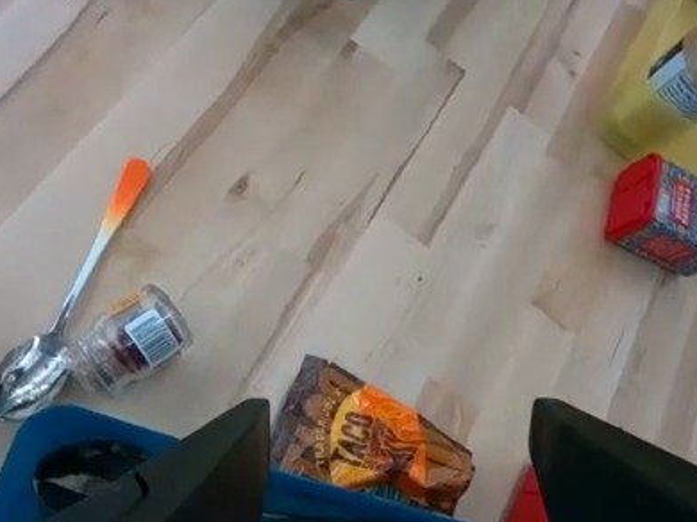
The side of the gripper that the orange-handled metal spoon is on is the left.
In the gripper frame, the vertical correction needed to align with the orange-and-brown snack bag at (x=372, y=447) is 13.2 centimetres down.
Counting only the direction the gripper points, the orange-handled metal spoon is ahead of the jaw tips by 21.2 centimetres.
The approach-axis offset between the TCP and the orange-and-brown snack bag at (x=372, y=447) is 19.9 centimetres.
